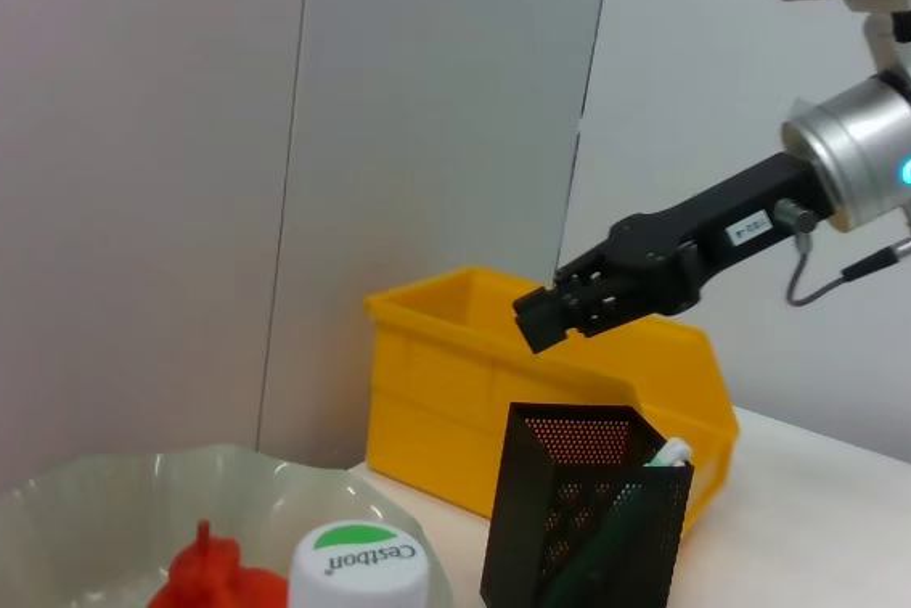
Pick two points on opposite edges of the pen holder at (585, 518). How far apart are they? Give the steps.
Actual size ~ 9.1 cm
Opposite edges: (496, 497), (682, 525)
Apparent size = sqrt((682 - 496)**2 + (525 - 497)**2) = 188 px
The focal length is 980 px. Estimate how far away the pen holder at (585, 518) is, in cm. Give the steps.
Distance from the camera = focal length * actual size / apparent size = 980 * 9.1 / 188 = 47.4 cm
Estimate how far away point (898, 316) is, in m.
0.85
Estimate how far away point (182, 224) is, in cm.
52.0
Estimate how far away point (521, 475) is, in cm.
47.4
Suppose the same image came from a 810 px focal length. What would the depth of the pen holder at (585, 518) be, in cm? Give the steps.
Distance from the camera = focal length * actual size / apparent size = 810 * 9.1 / 188 = 39.2 cm
